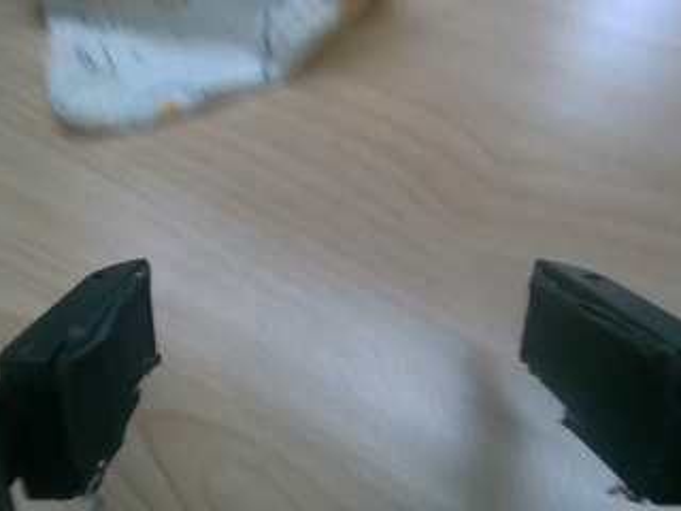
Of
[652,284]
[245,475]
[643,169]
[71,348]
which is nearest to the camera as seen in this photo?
[71,348]

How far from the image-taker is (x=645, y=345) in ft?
0.22

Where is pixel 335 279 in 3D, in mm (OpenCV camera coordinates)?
(-2, 7, 131)

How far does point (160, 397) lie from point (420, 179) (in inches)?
3.90

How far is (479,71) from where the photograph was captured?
17.4 cm

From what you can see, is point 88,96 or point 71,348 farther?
point 88,96

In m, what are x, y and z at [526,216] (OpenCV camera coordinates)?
(0.055, -0.012, 0.143)

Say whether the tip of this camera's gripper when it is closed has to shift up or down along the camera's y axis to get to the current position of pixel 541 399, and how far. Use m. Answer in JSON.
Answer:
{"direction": "down", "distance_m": 0.028}

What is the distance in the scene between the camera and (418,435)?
0.366 ft

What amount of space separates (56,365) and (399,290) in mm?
90

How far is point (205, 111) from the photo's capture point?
0.16 meters

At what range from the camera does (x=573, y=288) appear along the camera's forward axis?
0.08 m

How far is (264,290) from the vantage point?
12.9 cm

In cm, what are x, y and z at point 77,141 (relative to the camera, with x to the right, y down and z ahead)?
(-9.4, -4.1, 15.7)

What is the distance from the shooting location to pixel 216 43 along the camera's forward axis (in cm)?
17.4

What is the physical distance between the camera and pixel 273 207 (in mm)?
143

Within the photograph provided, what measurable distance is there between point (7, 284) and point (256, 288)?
2.98 inches

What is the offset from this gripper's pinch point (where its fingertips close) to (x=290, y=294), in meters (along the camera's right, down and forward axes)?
(-0.012, 0.005, 0.016)

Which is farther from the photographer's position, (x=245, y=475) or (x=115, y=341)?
(x=245, y=475)

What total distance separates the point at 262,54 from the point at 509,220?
0.11 m

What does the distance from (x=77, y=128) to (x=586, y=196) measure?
173 mm

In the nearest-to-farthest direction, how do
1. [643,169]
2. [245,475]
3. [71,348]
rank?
[71,348] → [245,475] → [643,169]

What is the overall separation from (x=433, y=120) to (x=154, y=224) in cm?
9.9

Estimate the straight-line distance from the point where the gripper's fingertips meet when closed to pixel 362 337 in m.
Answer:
0.02

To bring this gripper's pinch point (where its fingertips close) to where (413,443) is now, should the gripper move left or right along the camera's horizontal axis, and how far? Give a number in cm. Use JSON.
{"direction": "right", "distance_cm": 1.9}

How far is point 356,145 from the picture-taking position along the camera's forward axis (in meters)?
0.16

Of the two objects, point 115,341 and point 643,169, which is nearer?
point 115,341
